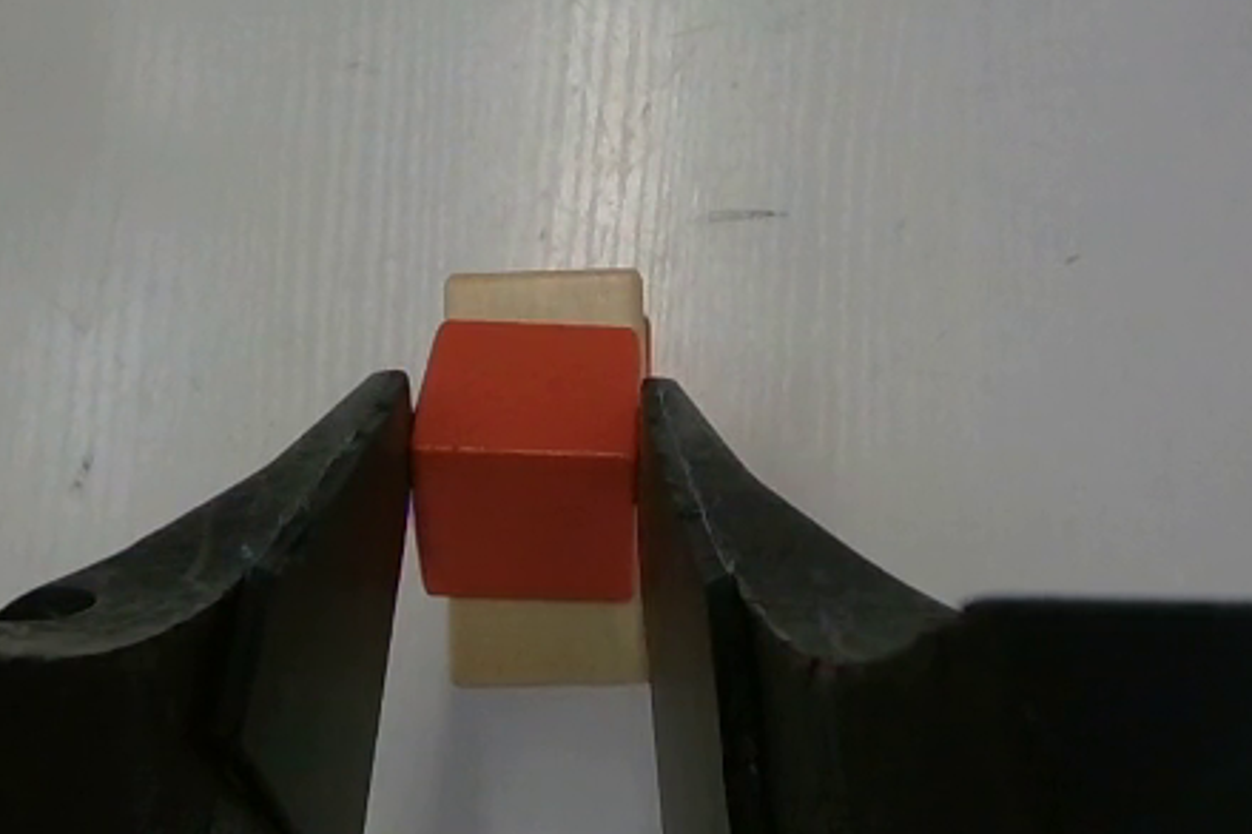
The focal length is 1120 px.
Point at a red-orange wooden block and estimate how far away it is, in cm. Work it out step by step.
Pixel: (530, 408)
Endpoints: (520, 595), (530, 325)
Apparent size = sqrt((530 - 520)^2 + (595 - 325)^2) = 270 px
True size: about 3.7 cm
Distance = focal length * true size / apparent size = 1120 * 3.7 / 270 = 15.3 cm
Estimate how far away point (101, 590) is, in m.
0.077
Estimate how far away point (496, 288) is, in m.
0.170
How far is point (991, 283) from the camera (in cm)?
23.5
